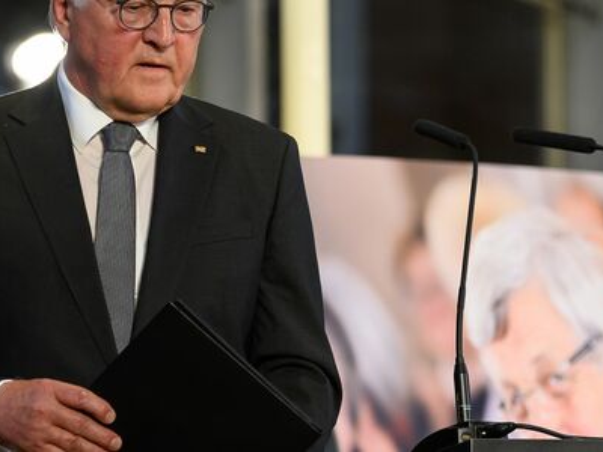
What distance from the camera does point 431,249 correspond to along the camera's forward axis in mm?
8785

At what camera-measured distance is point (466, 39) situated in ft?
46.4

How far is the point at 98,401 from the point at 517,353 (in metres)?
4.48

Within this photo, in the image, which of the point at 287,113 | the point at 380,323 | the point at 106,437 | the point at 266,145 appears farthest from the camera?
the point at 287,113

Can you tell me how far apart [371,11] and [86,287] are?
8.93m

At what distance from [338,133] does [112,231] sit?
8.47 meters

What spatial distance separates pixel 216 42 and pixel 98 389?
7832 mm

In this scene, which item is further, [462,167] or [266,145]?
[462,167]

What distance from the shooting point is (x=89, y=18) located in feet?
15.6

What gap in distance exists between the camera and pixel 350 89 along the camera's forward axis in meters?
13.3

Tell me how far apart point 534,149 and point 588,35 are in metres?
0.72

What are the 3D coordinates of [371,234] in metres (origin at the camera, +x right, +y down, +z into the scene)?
(0.15, 0.02, 8.52)

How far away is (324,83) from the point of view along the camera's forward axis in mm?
12931

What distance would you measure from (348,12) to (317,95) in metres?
0.60

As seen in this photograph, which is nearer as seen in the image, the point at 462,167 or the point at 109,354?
the point at 109,354

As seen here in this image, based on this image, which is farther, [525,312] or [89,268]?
[525,312]

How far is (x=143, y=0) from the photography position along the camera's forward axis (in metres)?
4.74

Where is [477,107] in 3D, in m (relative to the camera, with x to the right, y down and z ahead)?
(0.64, -0.43, 14.21)

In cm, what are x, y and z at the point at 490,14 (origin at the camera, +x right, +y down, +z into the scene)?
(70, -78, 1432)

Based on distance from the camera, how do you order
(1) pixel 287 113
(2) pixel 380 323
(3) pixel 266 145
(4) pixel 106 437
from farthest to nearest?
(1) pixel 287 113, (2) pixel 380 323, (3) pixel 266 145, (4) pixel 106 437

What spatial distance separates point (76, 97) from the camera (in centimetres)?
489

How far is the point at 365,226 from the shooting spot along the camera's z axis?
27.9ft

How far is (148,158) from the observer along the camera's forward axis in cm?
489
